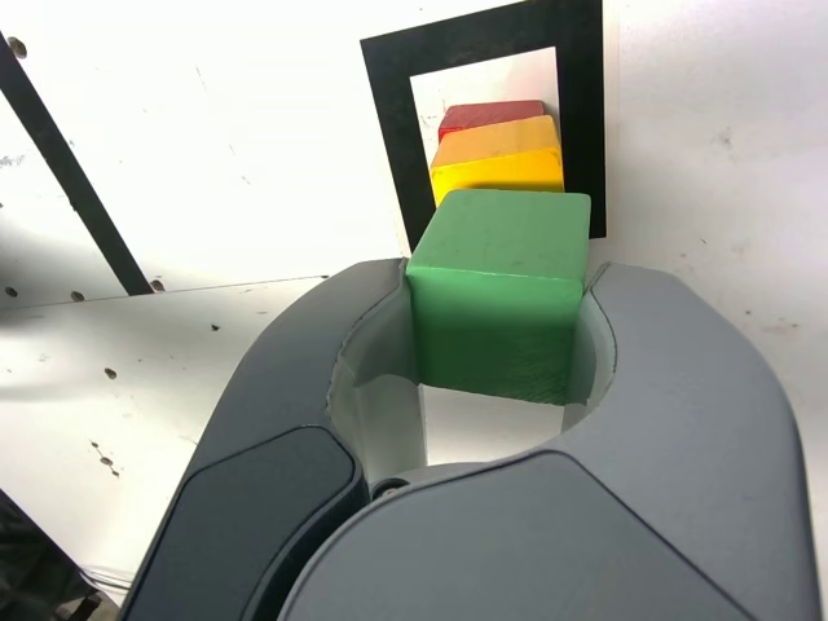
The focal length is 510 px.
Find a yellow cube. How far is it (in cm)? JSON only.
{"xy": [515, 154], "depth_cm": 15.1}
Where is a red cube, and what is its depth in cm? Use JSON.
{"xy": [470, 115], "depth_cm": 20.5}
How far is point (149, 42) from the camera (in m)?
0.230
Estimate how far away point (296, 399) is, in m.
0.081
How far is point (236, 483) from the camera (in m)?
0.069
